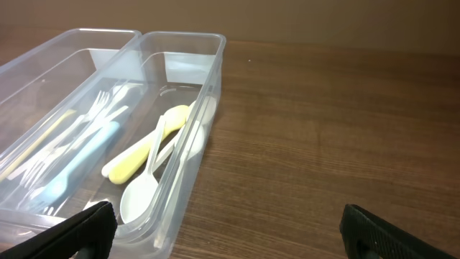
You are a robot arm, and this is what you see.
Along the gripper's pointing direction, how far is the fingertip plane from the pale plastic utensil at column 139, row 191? 13.0 centimeters
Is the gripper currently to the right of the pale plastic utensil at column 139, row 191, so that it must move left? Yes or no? yes
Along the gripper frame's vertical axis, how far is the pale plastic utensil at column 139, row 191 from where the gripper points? 9.6 centimeters down
